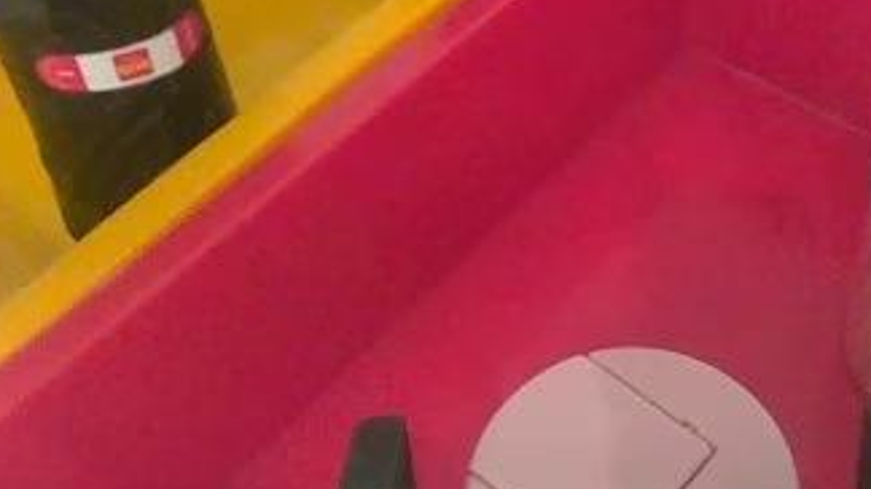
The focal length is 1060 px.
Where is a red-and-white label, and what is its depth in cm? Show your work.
Pixel: (125, 68)
Endpoints: (47, 85), (206, 36)
Size in pixels = √((206 - 47)² + (85 - 36)²) = 166 px
Actual size ≈ 3.5 cm
Distance = focal length × actual size / size in pixels = 1060 × 3.5 / 166 = 22.3 cm
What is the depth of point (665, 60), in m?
0.318
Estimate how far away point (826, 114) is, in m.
0.305
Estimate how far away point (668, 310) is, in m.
0.274
